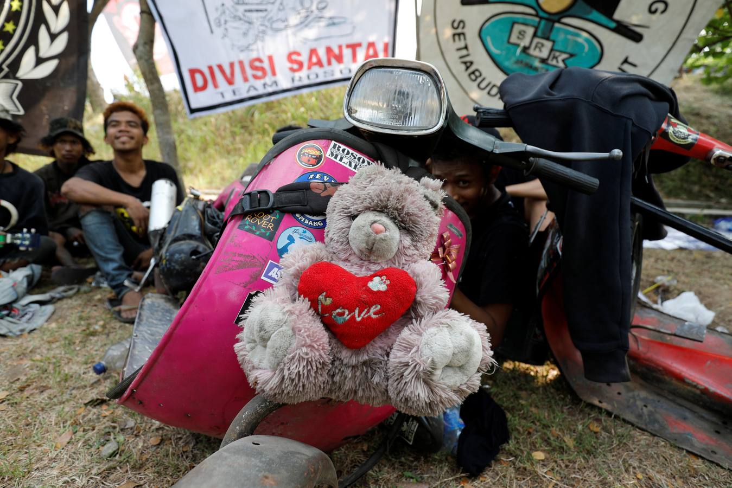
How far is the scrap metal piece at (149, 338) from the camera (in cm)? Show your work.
Edges: (171, 298), (123, 379)
True span ≈ 42.5 cm
Span in the image = √((171 − 123)² + (379 − 298)²) = 94 px
Focal length ≈ 440 px
Distance from the camera = focal length × true span / span in the image = 440 × 42.5 / 94 = 198.9 cm
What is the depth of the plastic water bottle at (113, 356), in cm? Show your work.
Edges: (130, 338), (96, 374)
True span ≈ 27.4 cm
Span in the image = √((130 − 96)² + (374 − 338)²) = 50 px
Distance from the camera = focal length × true span / span in the image = 440 × 27.4 / 50 = 241.1 cm
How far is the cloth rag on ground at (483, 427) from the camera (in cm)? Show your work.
Edges: (482, 387), (474, 477)
True span ≈ 39.1 cm
Span in the image = √((482 − 474)² + (477 − 387)²) = 90 px
Distance from the camera = focal length × true span / span in the image = 440 × 39.1 / 90 = 191.2 cm
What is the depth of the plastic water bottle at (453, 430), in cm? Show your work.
Edges: (454, 407), (453, 454)
True span ≈ 20.5 cm
Span in the image = √((454 − 453)² + (454 − 407)²) = 47 px
Distance from the camera = focal length × true span / span in the image = 440 × 20.5 / 47 = 191.9 cm
